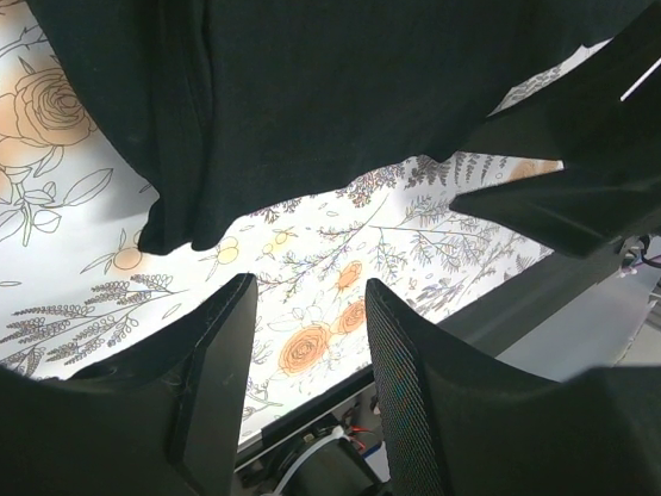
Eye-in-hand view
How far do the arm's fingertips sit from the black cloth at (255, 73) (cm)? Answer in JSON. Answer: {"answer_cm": 7.3}
